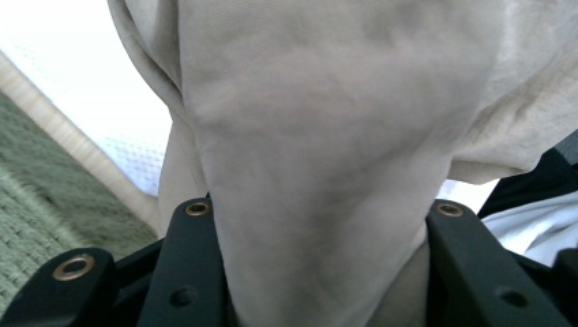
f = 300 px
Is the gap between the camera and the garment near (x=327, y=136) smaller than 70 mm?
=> yes
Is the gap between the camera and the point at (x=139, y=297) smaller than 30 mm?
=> no
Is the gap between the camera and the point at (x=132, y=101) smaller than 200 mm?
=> no
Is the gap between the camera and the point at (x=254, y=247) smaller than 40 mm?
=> no
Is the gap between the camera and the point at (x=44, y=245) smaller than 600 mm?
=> yes
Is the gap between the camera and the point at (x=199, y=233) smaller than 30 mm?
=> no
